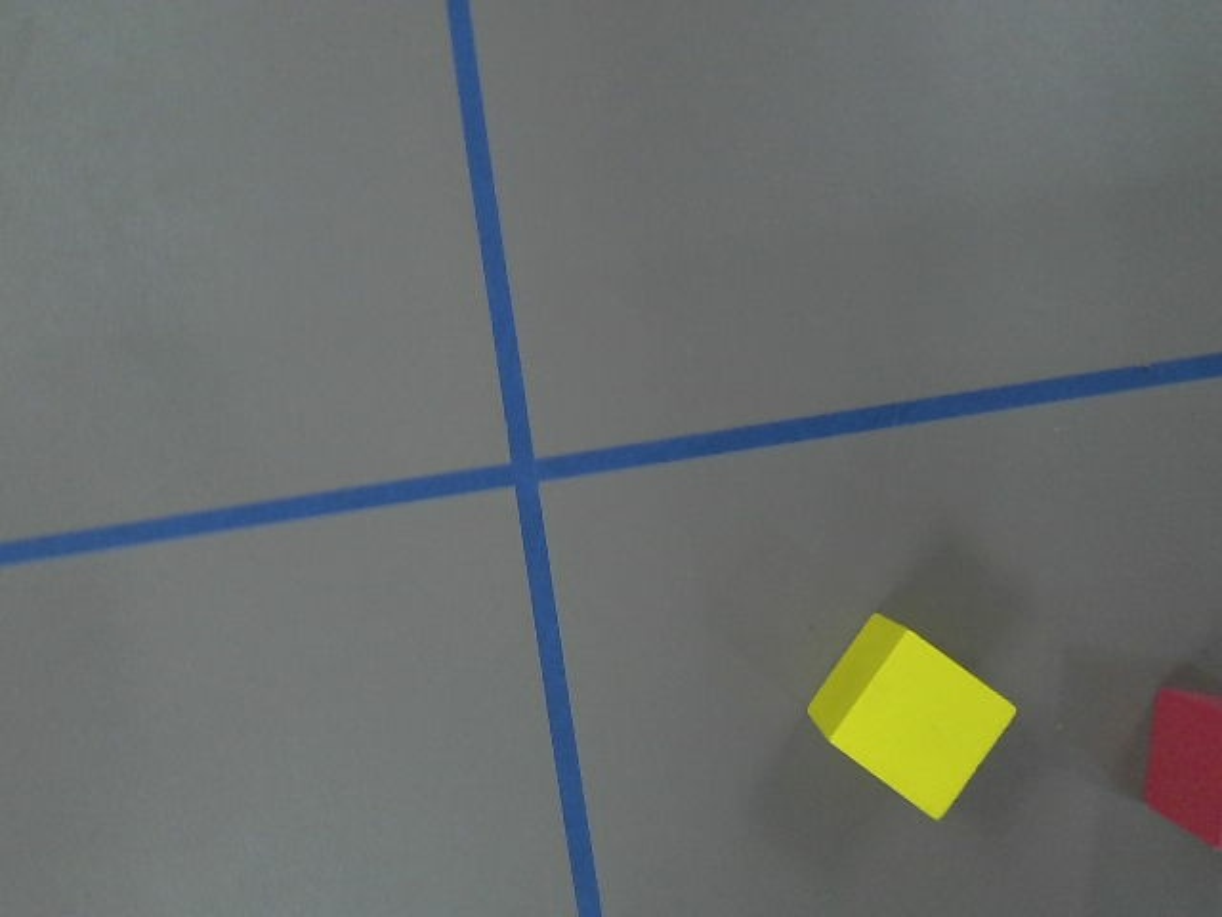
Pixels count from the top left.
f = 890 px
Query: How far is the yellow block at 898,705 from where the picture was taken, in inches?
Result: 13 inches
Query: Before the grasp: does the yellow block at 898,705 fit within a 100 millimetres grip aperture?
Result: yes
